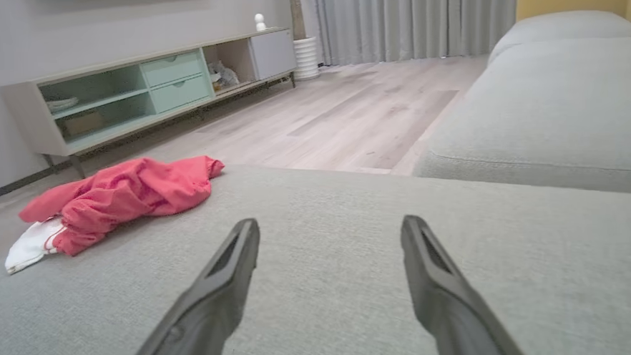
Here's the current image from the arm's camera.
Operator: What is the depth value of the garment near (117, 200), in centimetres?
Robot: Roughly 38.9 centimetres.
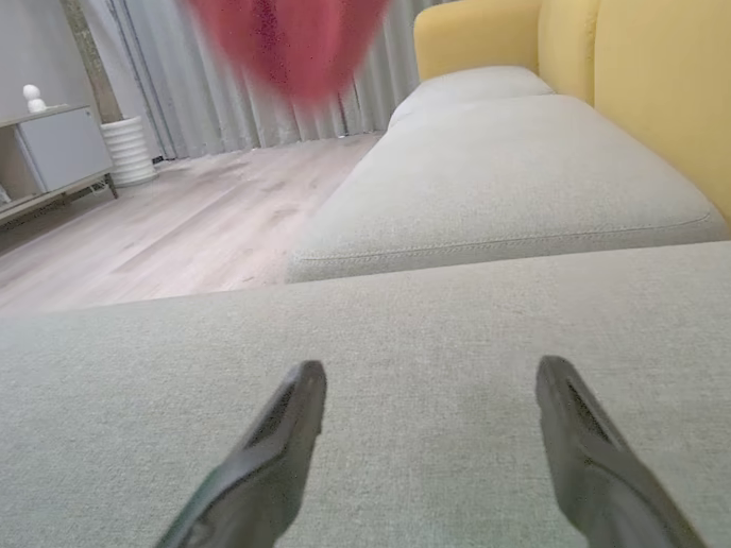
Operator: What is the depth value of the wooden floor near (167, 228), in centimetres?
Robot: Roughly 229.9 centimetres.
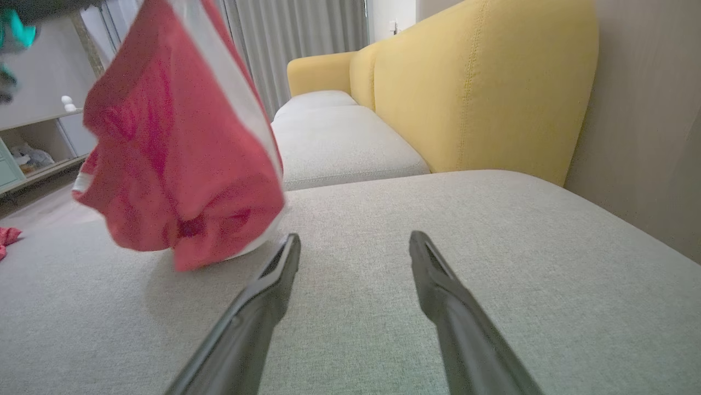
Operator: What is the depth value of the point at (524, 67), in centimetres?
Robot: Roughly 51.8 centimetres.
